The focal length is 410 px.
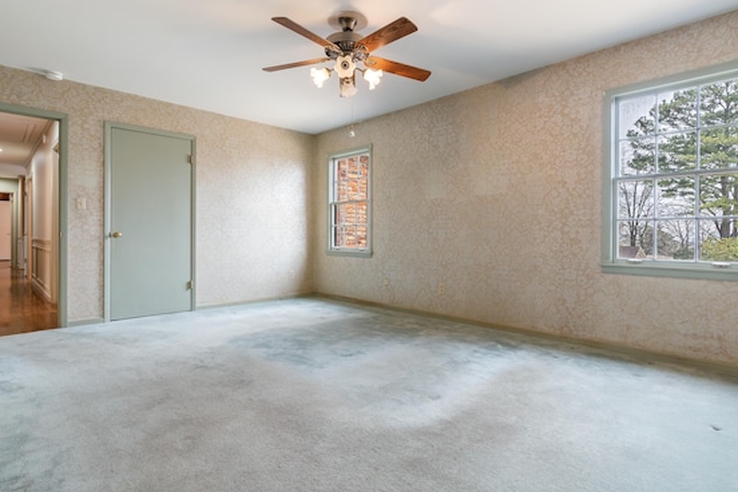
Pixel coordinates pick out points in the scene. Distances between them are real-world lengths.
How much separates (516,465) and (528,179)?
9.82ft

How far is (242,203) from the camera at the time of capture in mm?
5789

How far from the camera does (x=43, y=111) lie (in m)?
4.19

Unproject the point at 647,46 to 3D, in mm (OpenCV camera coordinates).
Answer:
(2334, -1677, 3341)

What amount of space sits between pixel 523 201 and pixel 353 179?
2779mm

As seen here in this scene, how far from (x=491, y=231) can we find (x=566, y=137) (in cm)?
120

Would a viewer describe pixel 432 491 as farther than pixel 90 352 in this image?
No

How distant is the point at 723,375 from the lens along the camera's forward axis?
2.95 metres

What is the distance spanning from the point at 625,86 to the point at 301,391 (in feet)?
11.8

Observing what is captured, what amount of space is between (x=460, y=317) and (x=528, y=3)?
3193 millimetres

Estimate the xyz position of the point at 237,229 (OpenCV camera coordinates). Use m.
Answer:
(-1.87, -0.24, 5.76)

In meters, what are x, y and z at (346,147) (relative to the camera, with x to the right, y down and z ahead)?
(-0.33, -1.50, 6.10)

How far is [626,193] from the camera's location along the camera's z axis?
11.7 ft

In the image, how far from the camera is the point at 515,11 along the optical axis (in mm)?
2944

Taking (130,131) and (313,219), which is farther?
(313,219)

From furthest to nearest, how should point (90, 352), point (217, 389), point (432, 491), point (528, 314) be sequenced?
point (528, 314) > point (90, 352) > point (217, 389) > point (432, 491)

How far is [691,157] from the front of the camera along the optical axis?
323 cm

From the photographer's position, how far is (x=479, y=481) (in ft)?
5.60

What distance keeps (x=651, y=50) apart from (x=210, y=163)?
4.98 m

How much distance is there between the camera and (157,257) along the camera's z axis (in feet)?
16.4

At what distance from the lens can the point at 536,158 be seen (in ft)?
13.3

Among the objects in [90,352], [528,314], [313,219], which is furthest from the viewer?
[313,219]

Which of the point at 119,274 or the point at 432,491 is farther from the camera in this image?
the point at 119,274
